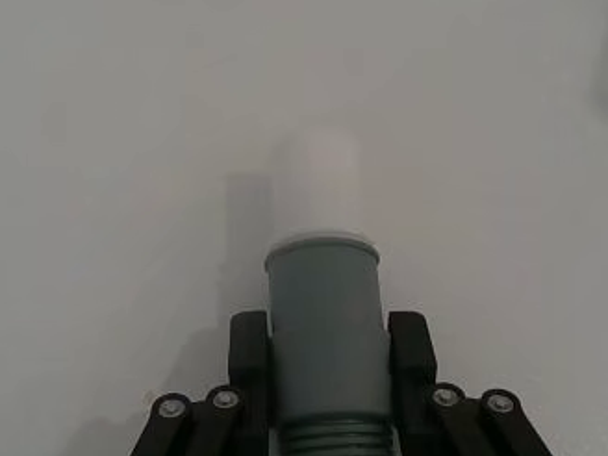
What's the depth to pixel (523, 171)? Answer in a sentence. The range from the camera to pixel (523, 171) is 16.4 cm.
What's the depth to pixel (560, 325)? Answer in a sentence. The range from the camera to pixel (560, 325) is 15.0 cm.
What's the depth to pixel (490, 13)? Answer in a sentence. The range from the camera to pixel (490, 13) is 18.1 cm.
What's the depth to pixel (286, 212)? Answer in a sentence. The range from the camera to pixel (286, 212) is 15.5 cm.
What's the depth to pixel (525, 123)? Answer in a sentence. The range from the camera to pixel (525, 123) is 17.0 cm.
